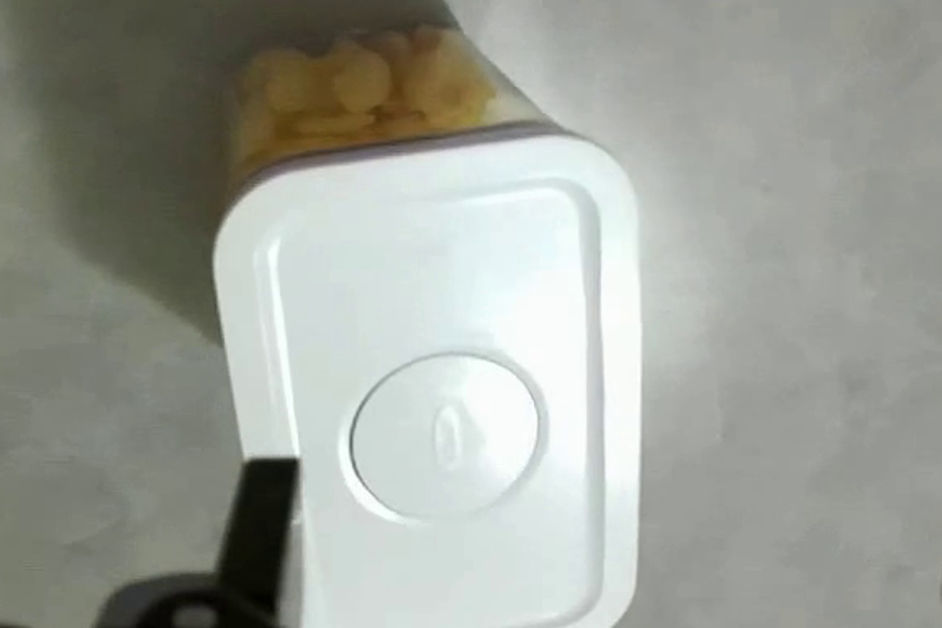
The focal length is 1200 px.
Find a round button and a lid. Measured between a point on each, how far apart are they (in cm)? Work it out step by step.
Round button: at (451, 417), depth ≈ 31.8 cm
Lid: at (430, 258), depth ≈ 29.6 cm
Difference in the image plane ≈ 4.1 cm
Depth difference = 31.8 - 29.6 = 2.2 cm
Straight-line distance = √(difference in the image plane² + depth difference²) = √(4.1² + 2.2²) = 4.7 cm
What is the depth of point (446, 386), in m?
0.313
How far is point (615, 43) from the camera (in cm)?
44.4
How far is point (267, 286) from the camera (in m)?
0.291
